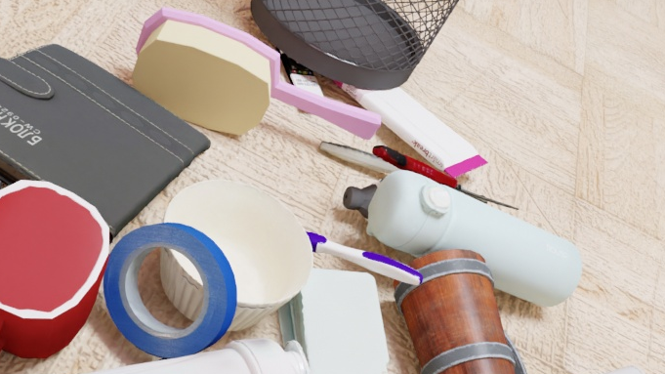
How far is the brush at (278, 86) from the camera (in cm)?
79.3
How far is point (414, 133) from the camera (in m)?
0.900
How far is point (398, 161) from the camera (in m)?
0.825
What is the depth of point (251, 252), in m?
0.641
